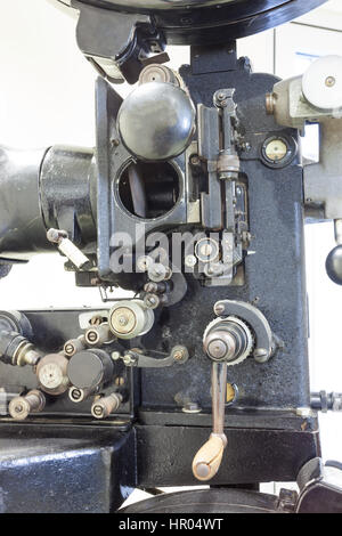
depth from camera for the round cap @ (156,121) -> Depth: 33 inches.
please estimate depth for the cylindrical housing @ (90,370) -> Somewhere near 35 inches.
Quick one: depth of pixel (326,127)? -> I'd estimate 37 inches.
Tell me the distance from the viewpoint to pixel (136,30). -> It's about 38 inches away.
Is distance camera to the metal bracket @ (154,362) smaller than 20 inches? Reply YES or NO. -> NO
